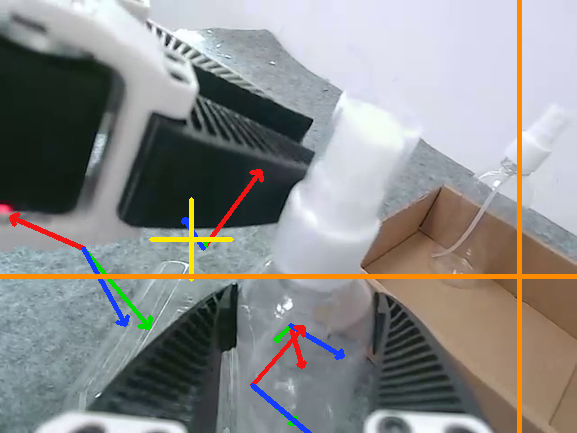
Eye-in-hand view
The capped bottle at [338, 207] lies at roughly 94 mm from the camera.
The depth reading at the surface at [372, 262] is 320 mm.
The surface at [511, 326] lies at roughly 302 mm from the camera.
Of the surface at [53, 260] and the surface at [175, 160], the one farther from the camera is the surface at [53, 260].
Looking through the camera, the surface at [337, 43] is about 597 mm away.
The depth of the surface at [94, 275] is 261 mm.
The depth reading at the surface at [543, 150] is 251 mm.
